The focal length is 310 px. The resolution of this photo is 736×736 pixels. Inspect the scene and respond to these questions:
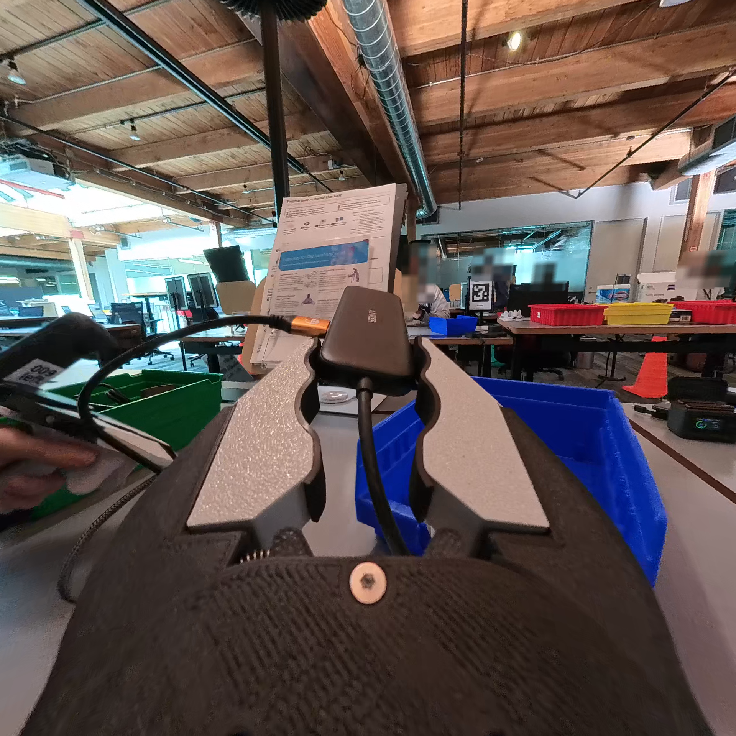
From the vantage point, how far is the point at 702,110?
404.0cm

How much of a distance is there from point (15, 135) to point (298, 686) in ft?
22.483

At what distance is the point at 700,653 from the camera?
0.199 meters

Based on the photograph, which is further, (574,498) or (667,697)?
(574,498)

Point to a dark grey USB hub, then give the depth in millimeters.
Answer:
(366, 328), 143 millimeters

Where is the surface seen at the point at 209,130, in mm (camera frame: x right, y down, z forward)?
(-2365, -3546, 4618)

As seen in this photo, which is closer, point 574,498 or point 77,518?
point 574,498

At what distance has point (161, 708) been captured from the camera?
3.8 cm

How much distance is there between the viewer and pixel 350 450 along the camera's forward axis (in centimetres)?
47.9

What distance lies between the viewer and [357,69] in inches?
105.01

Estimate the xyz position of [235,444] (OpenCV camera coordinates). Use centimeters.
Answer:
(-3.4, 1.9, 7.9)

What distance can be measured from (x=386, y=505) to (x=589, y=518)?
0.054 m

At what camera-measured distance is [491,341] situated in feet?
5.527

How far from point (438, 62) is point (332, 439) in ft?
15.118

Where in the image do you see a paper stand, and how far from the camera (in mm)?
[330,271], 652 mm

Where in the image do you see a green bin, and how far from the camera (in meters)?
(159, 402), 0.454 meters

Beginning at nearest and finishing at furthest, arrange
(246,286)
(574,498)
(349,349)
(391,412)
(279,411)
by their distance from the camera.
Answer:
1. (574,498)
2. (279,411)
3. (349,349)
4. (391,412)
5. (246,286)

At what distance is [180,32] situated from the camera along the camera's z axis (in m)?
2.907

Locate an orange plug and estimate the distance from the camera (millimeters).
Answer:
[308, 324], 151 millimeters

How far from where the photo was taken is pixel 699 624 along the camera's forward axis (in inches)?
8.49

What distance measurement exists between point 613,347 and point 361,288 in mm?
1964
